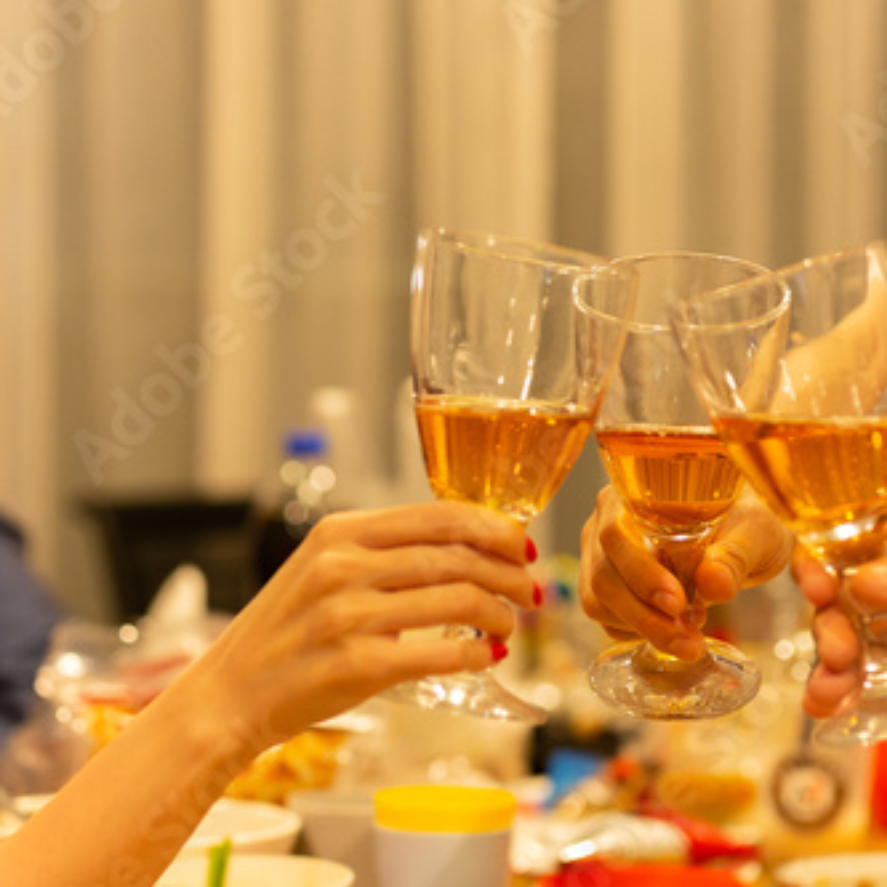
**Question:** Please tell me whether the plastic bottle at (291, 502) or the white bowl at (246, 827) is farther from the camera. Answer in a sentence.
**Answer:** Out of the plastic bottle at (291, 502) and the white bowl at (246, 827), the one further from the camera is the plastic bottle.

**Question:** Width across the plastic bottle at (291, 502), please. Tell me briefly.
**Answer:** Edge to edge, the plastic bottle at (291, 502) spans 0.07m.

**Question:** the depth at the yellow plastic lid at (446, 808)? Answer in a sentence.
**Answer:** The yellow plastic lid at (446, 808) appears at a camera distance of 1.47m.

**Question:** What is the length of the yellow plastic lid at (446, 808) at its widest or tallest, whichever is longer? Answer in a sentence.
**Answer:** The real-world length of the yellow plastic lid at (446, 808) comes to approximately 0.09m.

